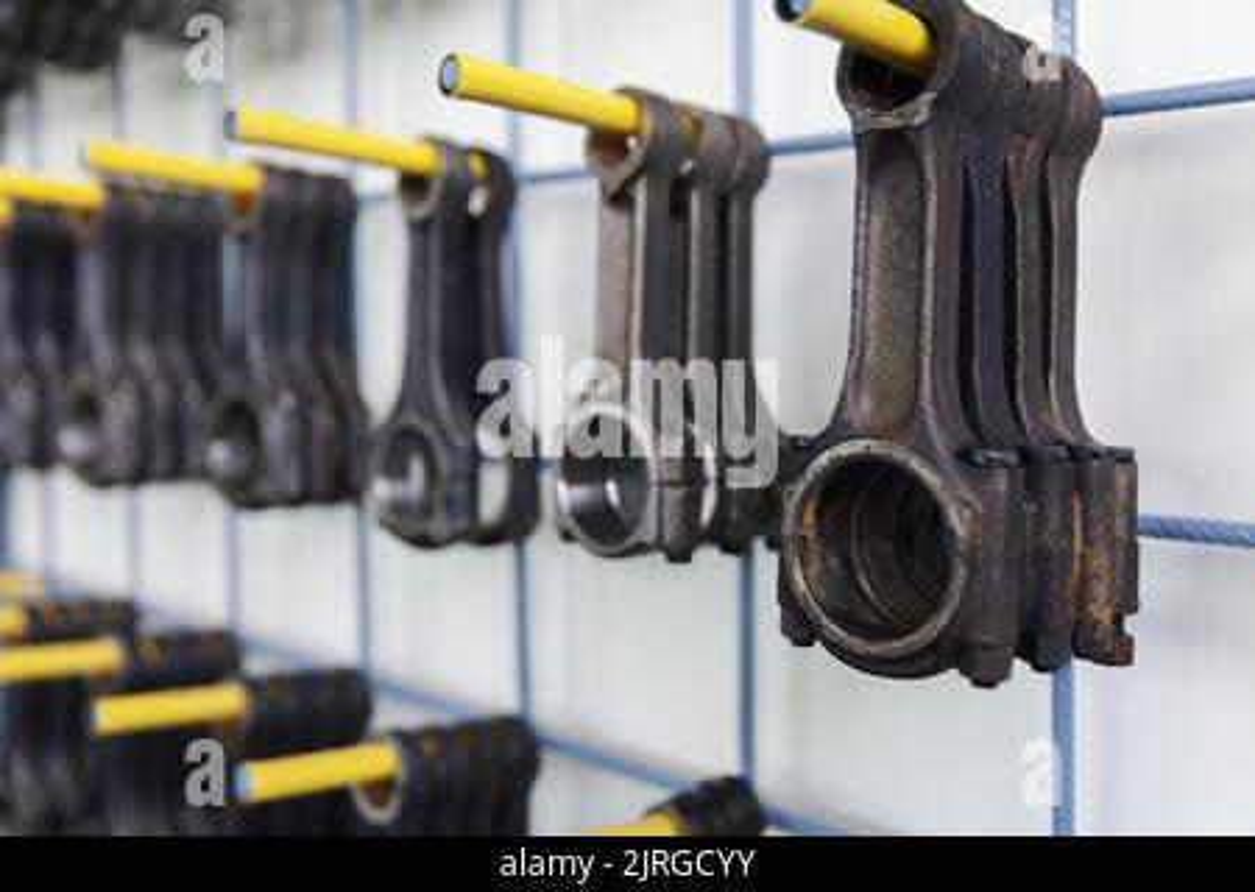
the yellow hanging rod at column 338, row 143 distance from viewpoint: 118.9 centimeters.
